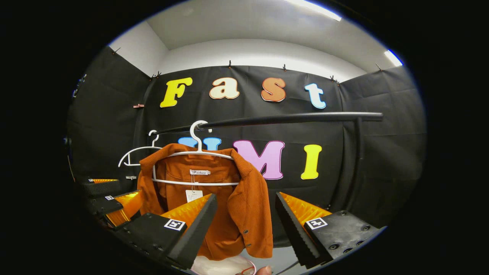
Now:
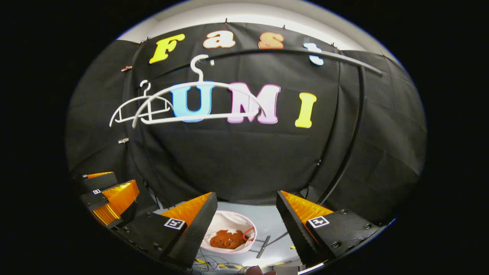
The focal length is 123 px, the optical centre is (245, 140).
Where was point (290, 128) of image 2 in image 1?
[296, 181]
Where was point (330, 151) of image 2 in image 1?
[339, 197]
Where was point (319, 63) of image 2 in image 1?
[322, 108]
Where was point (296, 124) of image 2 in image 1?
[302, 177]
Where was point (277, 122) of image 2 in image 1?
[282, 177]
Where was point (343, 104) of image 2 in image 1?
[349, 147]
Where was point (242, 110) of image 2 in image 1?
hidden
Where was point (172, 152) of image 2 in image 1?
hidden
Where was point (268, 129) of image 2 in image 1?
[273, 185]
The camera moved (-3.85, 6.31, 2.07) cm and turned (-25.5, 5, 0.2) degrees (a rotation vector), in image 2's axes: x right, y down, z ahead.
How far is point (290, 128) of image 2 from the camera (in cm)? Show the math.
Same point in image 1: (296, 181)
Lens distortion: too large to triangulate
Depth ≈ 85.2 cm
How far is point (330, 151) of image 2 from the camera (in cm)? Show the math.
Same point in image 1: (339, 197)
Lens distortion: too large to triangulate
Depth ≈ 90.7 cm
